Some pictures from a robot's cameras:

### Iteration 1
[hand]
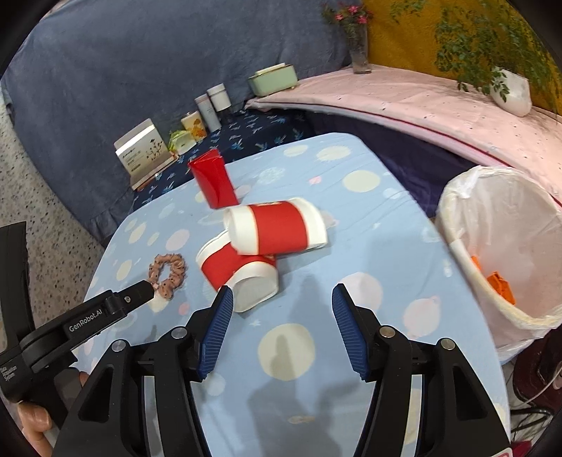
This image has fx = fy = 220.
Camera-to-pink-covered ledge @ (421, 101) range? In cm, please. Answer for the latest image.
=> It's roughly 37.7cm from the lens.
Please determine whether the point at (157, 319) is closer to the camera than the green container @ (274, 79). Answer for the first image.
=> yes

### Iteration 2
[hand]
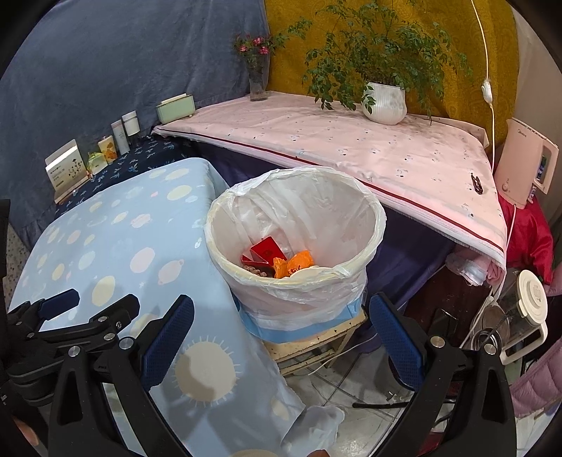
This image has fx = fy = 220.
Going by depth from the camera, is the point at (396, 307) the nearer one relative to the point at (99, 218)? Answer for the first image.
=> yes
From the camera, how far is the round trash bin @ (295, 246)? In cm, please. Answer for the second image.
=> It's about 48.1cm away.
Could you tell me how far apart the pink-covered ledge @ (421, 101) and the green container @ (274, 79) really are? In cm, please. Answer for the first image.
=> Just about 61.1cm.
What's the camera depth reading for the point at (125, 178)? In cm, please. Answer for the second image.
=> Roughly 65.9cm from the viewpoint.
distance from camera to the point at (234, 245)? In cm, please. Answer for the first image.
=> I'd say 20.0cm.
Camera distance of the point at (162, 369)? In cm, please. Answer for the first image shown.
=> 5.3cm.
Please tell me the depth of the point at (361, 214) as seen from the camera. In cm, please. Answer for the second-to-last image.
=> It's roughly 24.8cm from the lens.
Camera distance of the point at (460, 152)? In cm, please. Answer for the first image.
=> The depth is 26.1cm.
